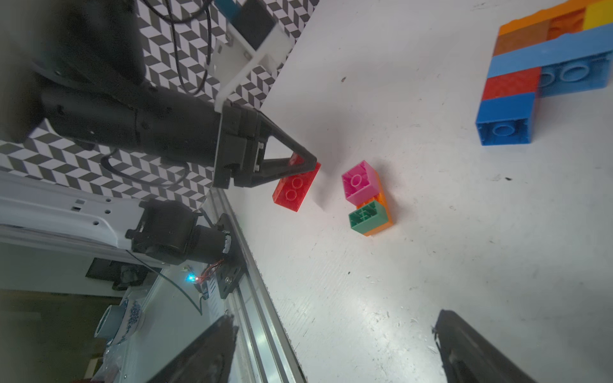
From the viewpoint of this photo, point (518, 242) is 140 millimetres away.
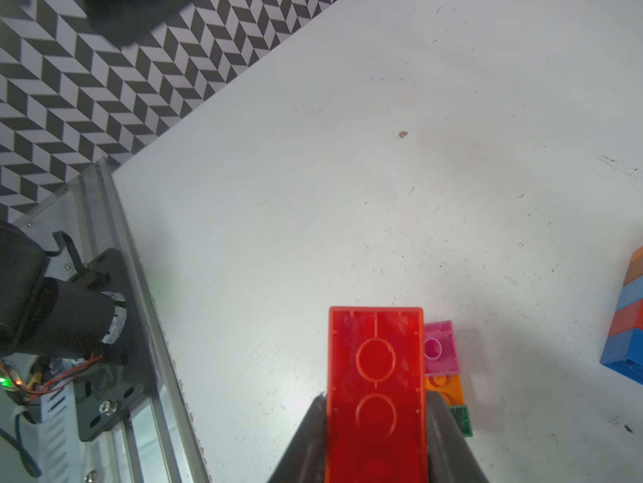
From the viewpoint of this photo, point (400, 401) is 72 millimetres away.
